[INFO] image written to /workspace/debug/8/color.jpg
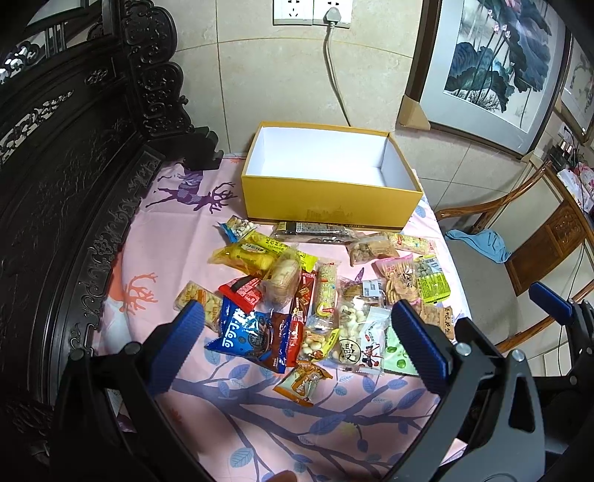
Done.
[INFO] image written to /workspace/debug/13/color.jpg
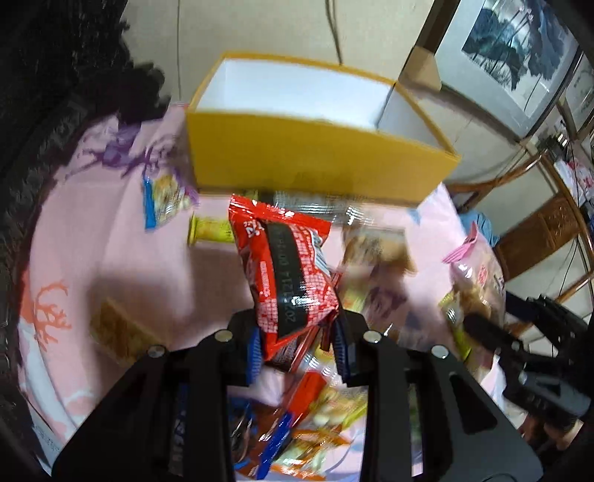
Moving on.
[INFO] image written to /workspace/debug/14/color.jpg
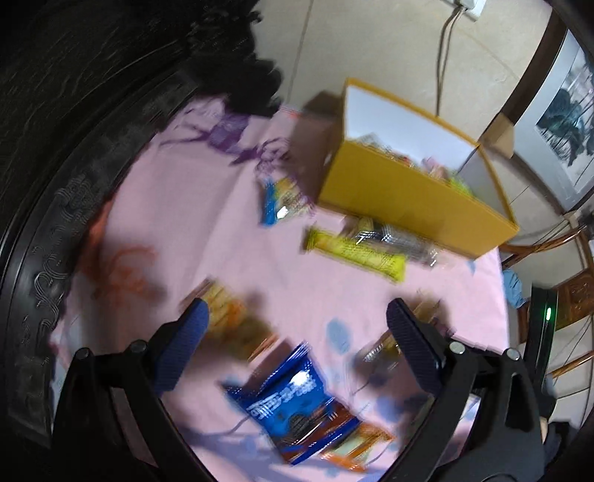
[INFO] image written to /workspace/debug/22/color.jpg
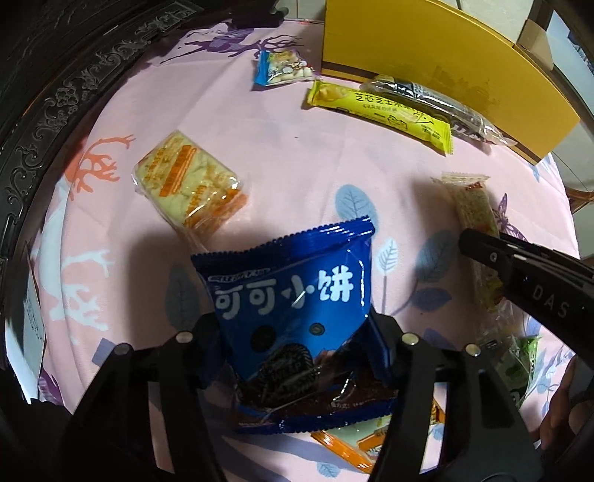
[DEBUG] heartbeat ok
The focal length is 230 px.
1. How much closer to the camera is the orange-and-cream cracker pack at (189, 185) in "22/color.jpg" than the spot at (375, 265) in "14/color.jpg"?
15.0 cm.
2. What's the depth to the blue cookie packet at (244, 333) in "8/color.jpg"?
About 30.6 cm.
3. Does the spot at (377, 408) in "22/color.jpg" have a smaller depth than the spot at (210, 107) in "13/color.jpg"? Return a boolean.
True
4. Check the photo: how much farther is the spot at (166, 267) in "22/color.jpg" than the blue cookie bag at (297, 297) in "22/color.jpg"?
About 4.3 cm.
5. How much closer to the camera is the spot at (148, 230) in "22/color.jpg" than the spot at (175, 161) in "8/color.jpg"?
43.1 cm.
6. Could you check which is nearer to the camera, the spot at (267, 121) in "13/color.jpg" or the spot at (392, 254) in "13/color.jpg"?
The spot at (267, 121) in "13/color.jpg".
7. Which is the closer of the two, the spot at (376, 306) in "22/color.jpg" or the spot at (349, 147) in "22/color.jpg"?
The spot at (376, 306) in "22/color.jpg".
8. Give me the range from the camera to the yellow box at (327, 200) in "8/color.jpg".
About 39.6 cm.
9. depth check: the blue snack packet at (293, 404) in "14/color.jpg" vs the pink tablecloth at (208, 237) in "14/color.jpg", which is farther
The pink tablecloth.
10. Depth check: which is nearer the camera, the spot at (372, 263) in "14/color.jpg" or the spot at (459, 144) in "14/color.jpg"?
The spot at (372, 263) in "14/color.jpg".
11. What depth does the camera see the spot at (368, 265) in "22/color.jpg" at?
About 10.4 cm.
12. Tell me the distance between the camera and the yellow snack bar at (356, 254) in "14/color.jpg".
About 27.2 cm.
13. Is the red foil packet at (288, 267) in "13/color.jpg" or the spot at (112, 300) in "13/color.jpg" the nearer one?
The red foil packet at (288, 267) in "13/color.jpg".
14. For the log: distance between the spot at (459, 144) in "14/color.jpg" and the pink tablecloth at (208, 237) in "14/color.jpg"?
About 50.5 cm.
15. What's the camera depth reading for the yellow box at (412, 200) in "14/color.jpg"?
About 25.8 cm.
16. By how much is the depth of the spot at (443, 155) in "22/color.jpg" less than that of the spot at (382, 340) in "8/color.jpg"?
12.0 cm.
